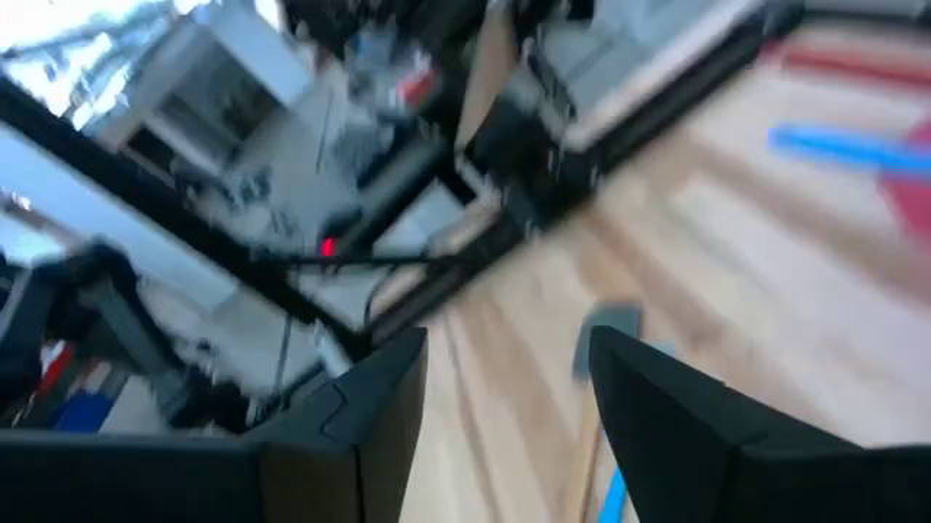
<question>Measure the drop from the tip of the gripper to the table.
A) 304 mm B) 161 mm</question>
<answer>A)</answer>
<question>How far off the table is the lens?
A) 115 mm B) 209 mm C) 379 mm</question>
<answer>C)</answer>
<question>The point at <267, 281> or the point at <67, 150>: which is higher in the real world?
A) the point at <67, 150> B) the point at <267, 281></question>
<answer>A)</answer>
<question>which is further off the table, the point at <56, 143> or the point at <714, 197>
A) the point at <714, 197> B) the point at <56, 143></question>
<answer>B)</answer>
